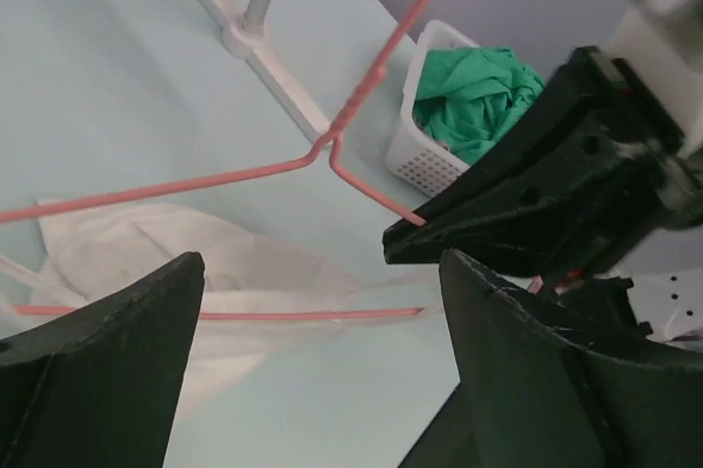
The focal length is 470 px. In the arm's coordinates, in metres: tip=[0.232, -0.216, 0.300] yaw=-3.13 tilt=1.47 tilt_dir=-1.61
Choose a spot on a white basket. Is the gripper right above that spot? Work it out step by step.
White basket: pixel (415, 158)
Spot straight below the gripper: (158, 407)
Gap right in the image ≈ 0.239 m
Gap up in the image ≈ 0.290 m
Image right, in the arm's axes = (cos(yaw), sin(yaw)) = (cos(-3.13), sin(-3.13)) = (-1.000, -0.012)
Image up, in the arm's axes = (-sin(yaw), cos(yaw)) = (0.012, -1.000)
Move = gap right × image right + gap up × image up = 0.239 × (-1.000, -0.012) + 0.290 × (0.012, -1.000) = (-0.236, -0.293) m
New position = tip + move = (0.232, -0.216) + (-0.236, -0.293) = (-0.004, -0.509) m
Distance to move = √((-0.236)² + (-0.293)²) = 0.376 m
Lined up (within 0.02 m)? 0.376 ≥ 0.02, so no
